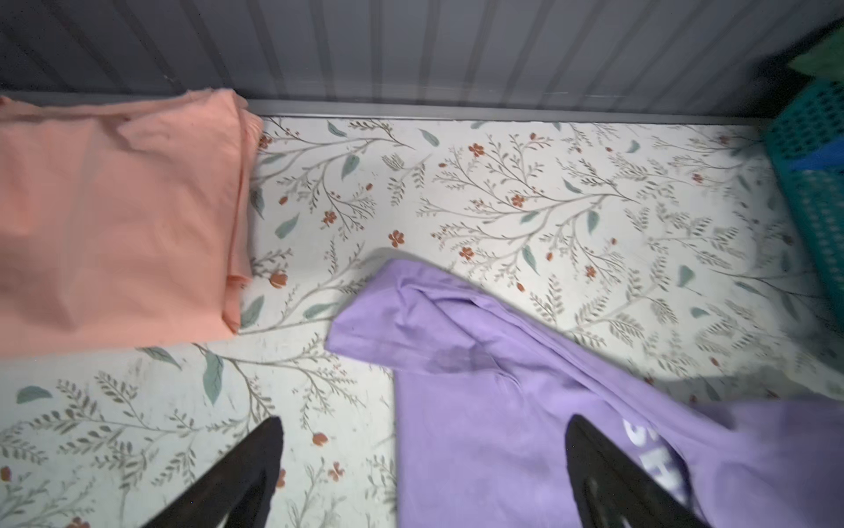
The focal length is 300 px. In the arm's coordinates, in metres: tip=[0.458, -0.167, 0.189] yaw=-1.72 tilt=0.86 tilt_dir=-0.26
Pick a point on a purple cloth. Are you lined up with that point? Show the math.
Purple cloth: at (493, 380)
Going straight down, the gripper lands at: (393, 410)
Gap right in the picture ≈ 0.092 m
Gap up in the picture ≈ 0.023 m
Picture right, in the arm's axes = (cos(yaw), sin(yaw)) = (cos(-1.72), sin(-1.72)) = (-0.149, -0.989)
Picture up, in the arm's axes = (-sin(yaw), cos(yaw)) = (0.989, -0.149)
Move = gap right · picture right + gap up · picture up = 0.092 · (-0.149, -0.989) + 0.023 · (0.989, -0.149) = (0.009, -0.094) m
Goal = tip + move = (0.458, -0.167) + (0.009, -0.094) = (0.467, -0.261) m
Distance to move = √(0.009² + (-0.094)²) = 0.094 m
Lined up (within 0.02 m)? 0.094 ≥ 0.02, so no
